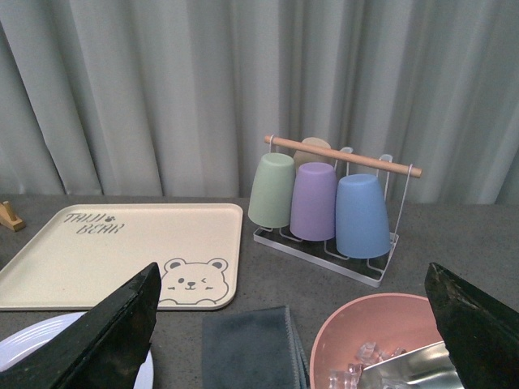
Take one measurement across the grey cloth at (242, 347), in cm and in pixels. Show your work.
Physical size: about 12.2 cm
Opposite edges: (203, 347), (302, 347)
Size in the image = 302 - 203 = 99 px
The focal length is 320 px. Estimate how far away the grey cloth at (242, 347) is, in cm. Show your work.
Depth = focal length * physical size / size in the image = 320 * 12.2 / 99 = 39.4 cm
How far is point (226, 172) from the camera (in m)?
0.709
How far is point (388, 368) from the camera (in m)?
0.314
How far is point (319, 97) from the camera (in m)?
0.638
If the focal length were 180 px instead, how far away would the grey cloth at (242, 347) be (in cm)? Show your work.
Depth = focal length * physical size / size in the image = 180 * 12.2 / 99 = 22.2 cm
